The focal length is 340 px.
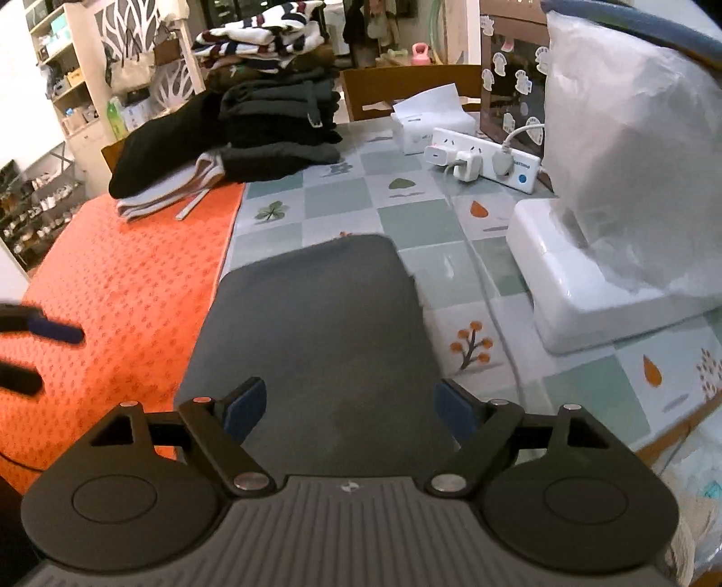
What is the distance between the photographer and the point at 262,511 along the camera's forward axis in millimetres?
48

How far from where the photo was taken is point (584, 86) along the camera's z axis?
15.7cm

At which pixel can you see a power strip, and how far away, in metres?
(488, 163), 0.466 metres

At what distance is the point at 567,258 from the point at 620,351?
128mm

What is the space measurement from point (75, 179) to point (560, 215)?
3.41 m

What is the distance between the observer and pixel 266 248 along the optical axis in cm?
44.1

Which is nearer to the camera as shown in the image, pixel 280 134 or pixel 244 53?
pixel 244 53

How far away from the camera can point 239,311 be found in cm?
28.5

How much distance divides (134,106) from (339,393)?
2.99 m

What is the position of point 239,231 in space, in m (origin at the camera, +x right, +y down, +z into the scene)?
(-0.167, -0.109, 0.476)

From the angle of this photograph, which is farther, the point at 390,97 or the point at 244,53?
the point at 390,97

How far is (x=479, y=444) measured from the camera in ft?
0.23

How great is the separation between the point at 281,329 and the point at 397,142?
48.2cm

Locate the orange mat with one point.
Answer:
[121, 280]

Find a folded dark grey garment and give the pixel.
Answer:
(315, 325)

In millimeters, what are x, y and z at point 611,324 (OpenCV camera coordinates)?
(252, 20, 256)

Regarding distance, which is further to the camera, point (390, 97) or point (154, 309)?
point (390, 97)

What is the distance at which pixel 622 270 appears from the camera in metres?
0.23

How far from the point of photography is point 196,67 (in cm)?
200.5

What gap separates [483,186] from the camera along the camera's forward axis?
47.5 centimetres
